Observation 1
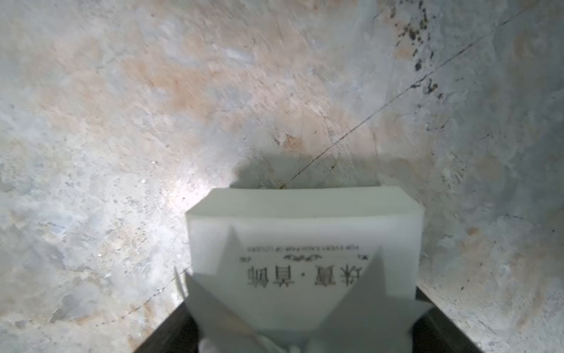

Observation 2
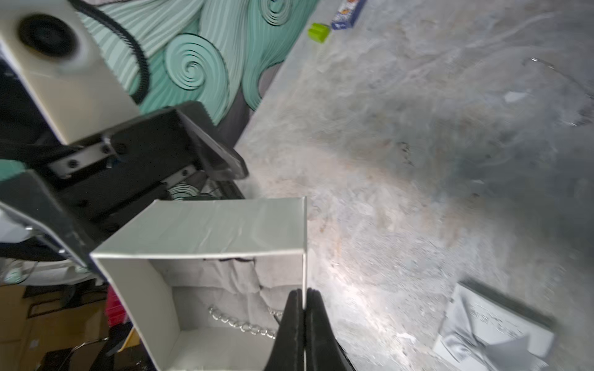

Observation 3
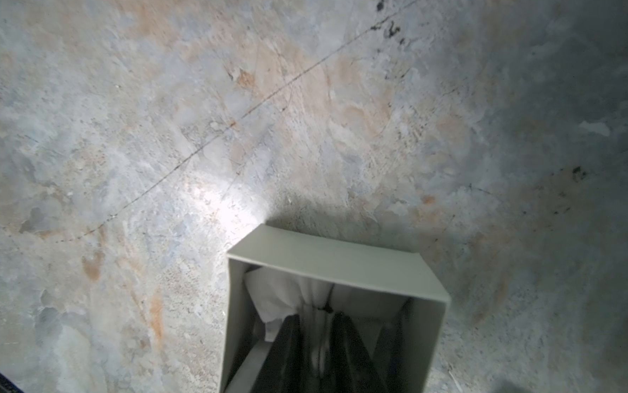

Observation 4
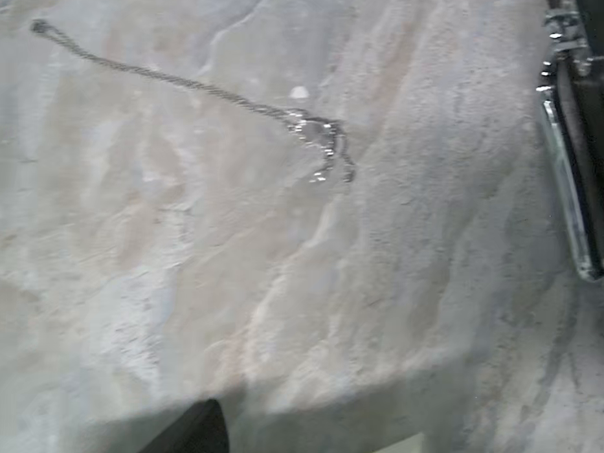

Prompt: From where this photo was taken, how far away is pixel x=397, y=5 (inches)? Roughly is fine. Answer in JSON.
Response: {"estimate_in": 9}

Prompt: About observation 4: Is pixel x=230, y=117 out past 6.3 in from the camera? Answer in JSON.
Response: {"estimate": true}

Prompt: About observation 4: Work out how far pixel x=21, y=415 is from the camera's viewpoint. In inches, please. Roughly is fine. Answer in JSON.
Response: {"estimate_in": 9}

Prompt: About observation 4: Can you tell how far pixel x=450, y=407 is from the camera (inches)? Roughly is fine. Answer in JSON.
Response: {"estimate_in": 7}

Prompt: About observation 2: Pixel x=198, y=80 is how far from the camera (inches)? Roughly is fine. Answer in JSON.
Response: {"estimate_in": 23}

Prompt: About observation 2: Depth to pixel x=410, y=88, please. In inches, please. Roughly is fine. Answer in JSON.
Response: {"estimate_in": 14}

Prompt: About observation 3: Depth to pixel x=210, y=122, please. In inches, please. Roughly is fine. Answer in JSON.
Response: {"estimate_in": 4}

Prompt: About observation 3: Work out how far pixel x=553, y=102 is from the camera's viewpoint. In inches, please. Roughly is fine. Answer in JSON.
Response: {"estimate_in": 4}

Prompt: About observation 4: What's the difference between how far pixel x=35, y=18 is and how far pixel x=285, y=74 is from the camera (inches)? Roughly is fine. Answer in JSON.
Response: {"estimate_in": 2}

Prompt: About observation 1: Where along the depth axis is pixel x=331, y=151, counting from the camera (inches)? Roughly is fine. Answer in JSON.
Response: {"estimate_in": 4}

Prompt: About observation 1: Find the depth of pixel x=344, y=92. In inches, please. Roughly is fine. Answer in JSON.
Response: {"estimate_in": 4}

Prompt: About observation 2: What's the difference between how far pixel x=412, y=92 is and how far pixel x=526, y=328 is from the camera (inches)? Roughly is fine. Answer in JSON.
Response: {"estimate_in": 6}

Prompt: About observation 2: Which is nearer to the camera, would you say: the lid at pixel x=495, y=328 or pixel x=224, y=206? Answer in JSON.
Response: {"estimate": "pixel x=224, y=206"}

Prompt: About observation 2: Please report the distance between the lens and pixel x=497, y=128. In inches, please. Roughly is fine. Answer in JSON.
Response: {"estimate_in": 11}

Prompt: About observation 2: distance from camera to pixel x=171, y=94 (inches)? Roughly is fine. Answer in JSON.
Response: {"estimate_in": 22}

